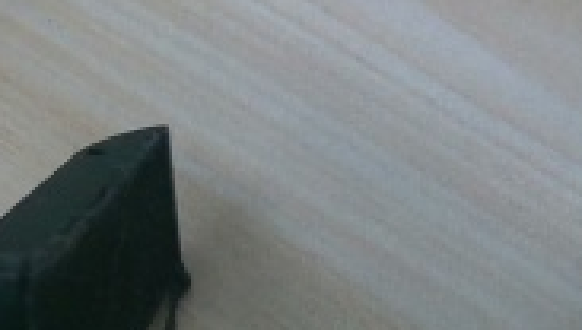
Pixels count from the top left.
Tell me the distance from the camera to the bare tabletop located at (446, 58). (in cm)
11.7 cm.
